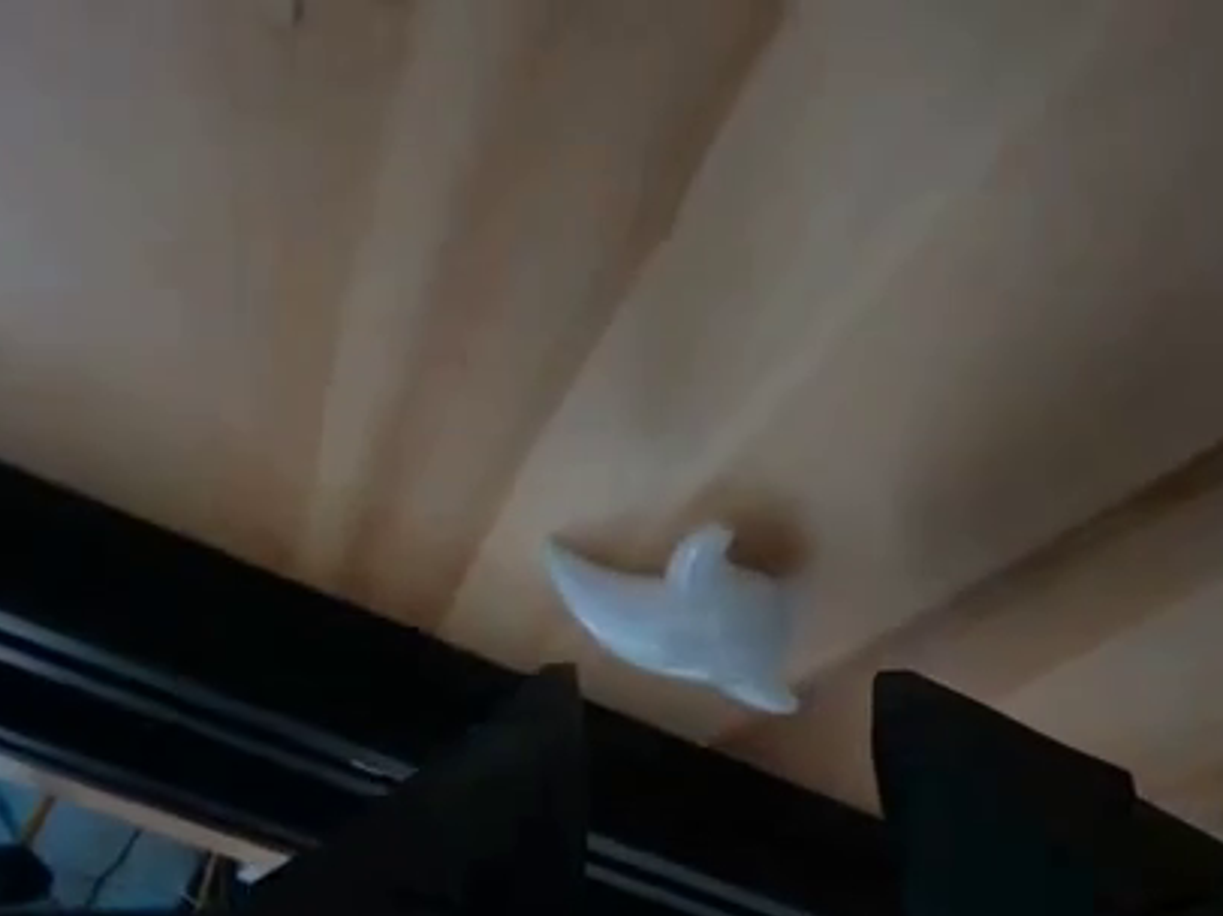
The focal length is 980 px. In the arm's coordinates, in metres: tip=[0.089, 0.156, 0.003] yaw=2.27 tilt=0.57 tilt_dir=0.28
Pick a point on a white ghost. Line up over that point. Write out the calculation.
White ghost: at (676, 616)
Spot straight below the gripper: (781, 617)
Gap right in the image ≈ -0.012 m
Gap up in the image ≈ 0.001 m
Image right, in the arm's axes = (cos(yaw), sin(yaw)) = (cos(2.27), sin(2.27)) = (-0.644, 0.765)
Image up, in the arm's axes = (-sin(yaw), cos(yaw)) = (-0.765, -0.644)
Move = gap right · image right + gap up · image up = -0.012 · (-0.644, 0.765) + 0.001 · (-0.765, -0.644) = (0.007, -0.010) m
Goal = tip + move = (0.089, 0.156) + (0.007, -0.010) = (0.096, 0.146) m
Length of the move = √(0.007² + (-0.010)²) = 0.012 m
Lined up before the move (within 0.02 m)? 0.012 < 0.02, so yes
